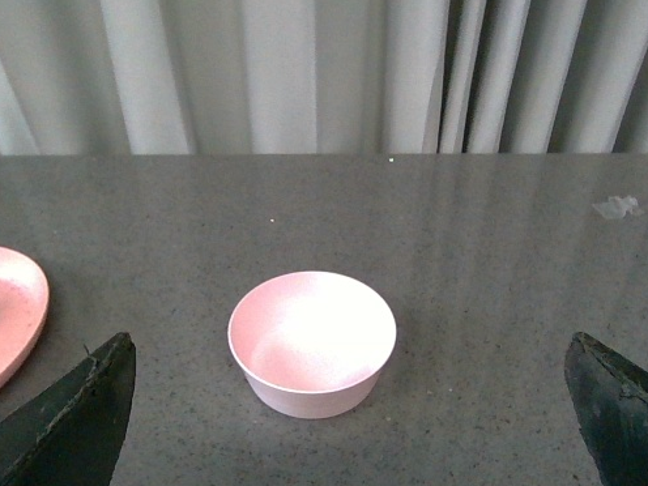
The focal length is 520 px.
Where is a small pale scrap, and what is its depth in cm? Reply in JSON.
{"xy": [617, 207], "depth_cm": 60.7}
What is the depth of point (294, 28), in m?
0.614
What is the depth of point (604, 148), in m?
0.709
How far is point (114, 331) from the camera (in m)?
0.435
